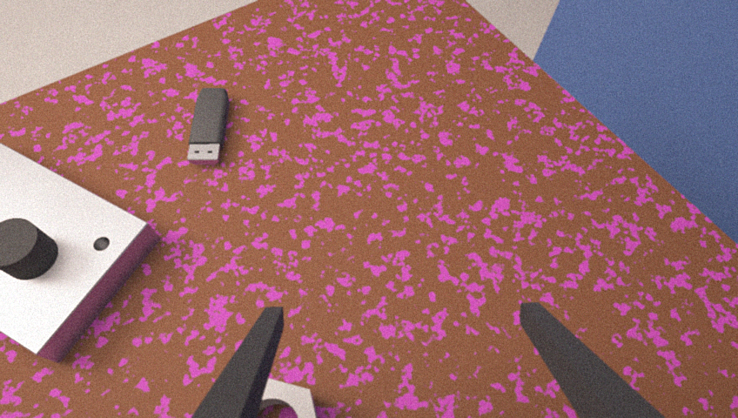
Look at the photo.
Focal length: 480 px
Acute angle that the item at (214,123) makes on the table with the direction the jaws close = 89 degrees
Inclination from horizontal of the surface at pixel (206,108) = 0 degrees
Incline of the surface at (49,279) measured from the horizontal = 0 degrees
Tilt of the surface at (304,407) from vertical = 90 degrees
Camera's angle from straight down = 28 degrees
